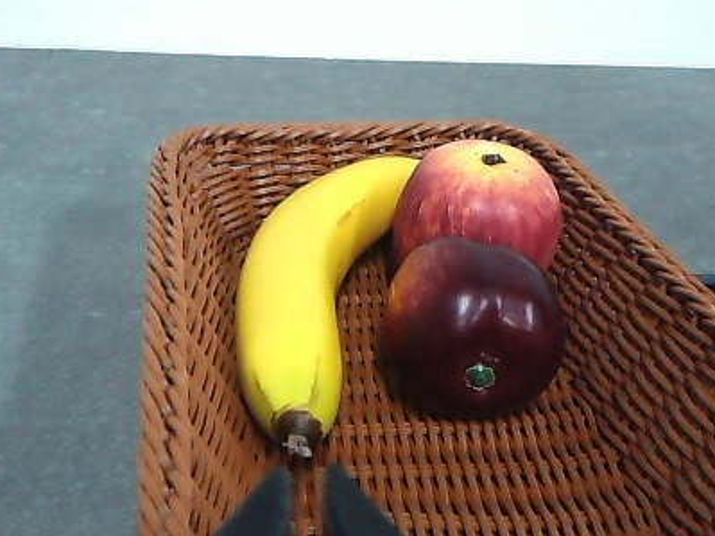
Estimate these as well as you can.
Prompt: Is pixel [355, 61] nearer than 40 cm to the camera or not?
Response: No.

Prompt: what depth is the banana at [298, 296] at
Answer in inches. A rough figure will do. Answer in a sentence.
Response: The camera is separated from the banana at [298, 296] by 11 in.

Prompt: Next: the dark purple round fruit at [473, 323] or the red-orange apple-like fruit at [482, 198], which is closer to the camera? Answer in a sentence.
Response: Depth-wise, of the dark purple round fruit at [473, 323] and the red-orange apple-like fruit at [482, 198], the nearer is the dark purple round fruit.

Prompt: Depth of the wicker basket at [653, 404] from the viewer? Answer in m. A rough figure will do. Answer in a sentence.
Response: The depth of the wicker basket at [653, 404] is 0.29 m.

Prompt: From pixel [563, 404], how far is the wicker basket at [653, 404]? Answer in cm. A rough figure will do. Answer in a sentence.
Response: The vector from pixel [563, 404] to the wicker basket at [653, 404] has a length of 4 cm.

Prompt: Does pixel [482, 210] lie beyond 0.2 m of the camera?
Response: Yes.

